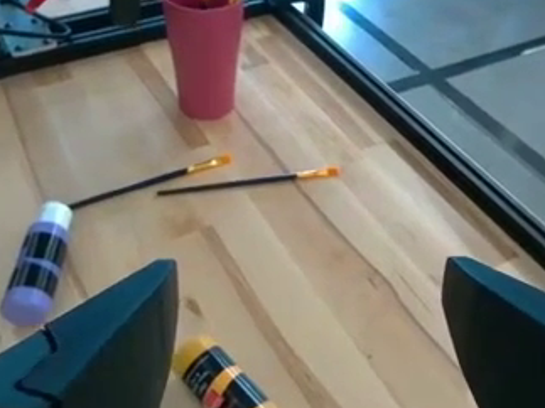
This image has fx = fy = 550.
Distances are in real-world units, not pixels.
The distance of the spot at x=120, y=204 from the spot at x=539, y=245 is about 0.364 m.
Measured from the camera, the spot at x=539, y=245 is 0.466 m away.
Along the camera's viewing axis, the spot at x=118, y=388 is 0.076 m out.
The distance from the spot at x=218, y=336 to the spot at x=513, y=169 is 1.623 m.
